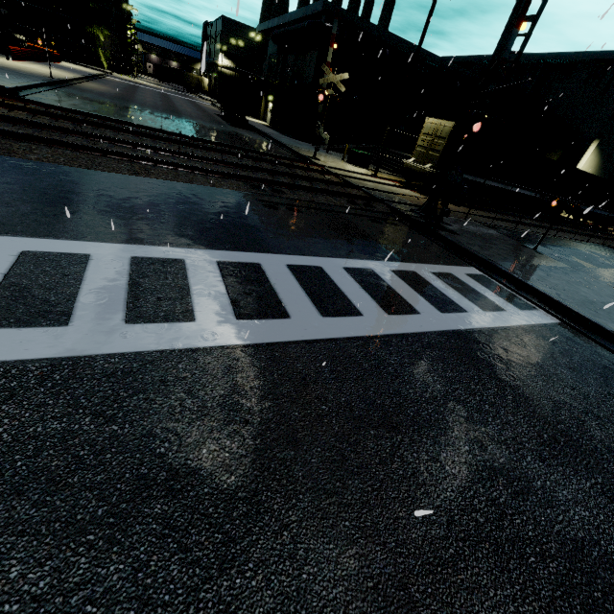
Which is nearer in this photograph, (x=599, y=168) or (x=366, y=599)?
(x=366, y=599)

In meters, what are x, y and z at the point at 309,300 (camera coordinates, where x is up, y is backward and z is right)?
(0.11, -5.41, 0.04)

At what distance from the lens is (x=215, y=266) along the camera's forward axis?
18.4ft

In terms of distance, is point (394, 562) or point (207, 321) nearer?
point (394, 562)

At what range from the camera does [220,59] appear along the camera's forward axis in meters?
67.6

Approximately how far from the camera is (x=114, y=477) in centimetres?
239

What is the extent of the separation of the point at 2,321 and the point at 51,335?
548 millimetres

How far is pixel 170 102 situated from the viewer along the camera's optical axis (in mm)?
34500

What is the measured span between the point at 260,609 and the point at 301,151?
2540 cm

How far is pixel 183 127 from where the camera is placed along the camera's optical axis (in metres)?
20.1

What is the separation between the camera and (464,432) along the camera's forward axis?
371 cm

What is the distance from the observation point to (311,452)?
299 cm

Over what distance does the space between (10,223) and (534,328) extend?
10343mm

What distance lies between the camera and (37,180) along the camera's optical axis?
22.5 feet

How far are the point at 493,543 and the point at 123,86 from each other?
1947 inches

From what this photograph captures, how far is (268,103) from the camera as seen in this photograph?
41500 mm

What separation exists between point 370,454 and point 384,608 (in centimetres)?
117

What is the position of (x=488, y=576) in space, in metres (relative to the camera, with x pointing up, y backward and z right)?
(-2.16, -2.47, 1.46)

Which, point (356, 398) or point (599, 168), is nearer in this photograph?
point (356, 398)

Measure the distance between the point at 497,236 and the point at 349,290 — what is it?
36.6ft

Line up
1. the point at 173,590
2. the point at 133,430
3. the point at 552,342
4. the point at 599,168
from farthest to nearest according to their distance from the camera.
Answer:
the point at 599,168 → the point at 552,342 → the point at 133,430 → the point at 173,590

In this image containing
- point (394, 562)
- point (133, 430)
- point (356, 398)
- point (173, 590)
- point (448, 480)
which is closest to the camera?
point (173, 590)

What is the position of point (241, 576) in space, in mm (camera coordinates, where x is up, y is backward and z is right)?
(-1834, -2092, -448)
